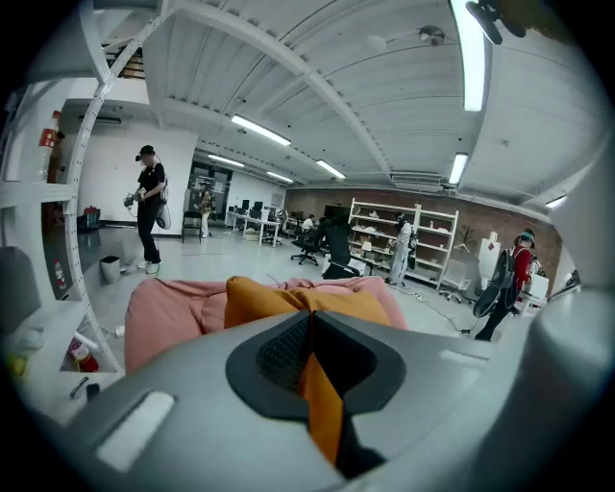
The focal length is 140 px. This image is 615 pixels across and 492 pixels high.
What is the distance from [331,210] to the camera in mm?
5281

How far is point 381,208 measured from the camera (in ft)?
13.389

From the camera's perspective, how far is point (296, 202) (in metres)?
6.151

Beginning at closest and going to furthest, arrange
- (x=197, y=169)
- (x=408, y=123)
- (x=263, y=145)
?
(x=408, y=123), (x=263, y=145), (x=197, y=169)

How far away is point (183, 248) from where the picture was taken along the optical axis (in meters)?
2.450

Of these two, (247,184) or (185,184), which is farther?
(247,184)

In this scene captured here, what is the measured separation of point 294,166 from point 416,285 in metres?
5.154

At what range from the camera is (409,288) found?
2.700 metres

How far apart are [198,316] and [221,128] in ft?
13.291

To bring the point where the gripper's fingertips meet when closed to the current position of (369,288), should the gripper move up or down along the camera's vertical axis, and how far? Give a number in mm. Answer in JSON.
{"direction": "down", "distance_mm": 94}

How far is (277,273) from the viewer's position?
245.7cm

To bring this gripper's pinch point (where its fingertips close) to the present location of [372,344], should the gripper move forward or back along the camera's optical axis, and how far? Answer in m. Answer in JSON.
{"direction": "back", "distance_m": 0.042}

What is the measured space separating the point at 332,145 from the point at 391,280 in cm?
337.5

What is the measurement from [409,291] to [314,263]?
7.130ft

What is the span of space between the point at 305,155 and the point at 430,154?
3125 mm

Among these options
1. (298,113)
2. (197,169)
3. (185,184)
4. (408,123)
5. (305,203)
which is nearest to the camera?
(408,123)

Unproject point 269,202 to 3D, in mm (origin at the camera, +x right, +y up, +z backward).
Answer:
(-1575, 1526, -5497)

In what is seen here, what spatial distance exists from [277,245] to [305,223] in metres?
1.268

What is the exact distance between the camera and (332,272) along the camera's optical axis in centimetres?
154.9

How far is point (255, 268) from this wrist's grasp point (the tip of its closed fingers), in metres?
2.567

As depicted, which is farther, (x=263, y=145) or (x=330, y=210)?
(x=330, y=210)

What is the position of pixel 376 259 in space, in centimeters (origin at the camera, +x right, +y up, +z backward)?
(200.7, -57.5, -412.4)

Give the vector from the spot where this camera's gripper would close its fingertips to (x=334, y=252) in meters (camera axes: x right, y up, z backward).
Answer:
(0.266, -0.069, -1.439)

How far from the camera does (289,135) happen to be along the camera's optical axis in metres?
2.828

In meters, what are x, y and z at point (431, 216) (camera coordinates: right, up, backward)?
(3.273, 0.649, -3.180)

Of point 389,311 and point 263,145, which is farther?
point 263,145

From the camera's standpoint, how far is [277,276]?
92.26 inches
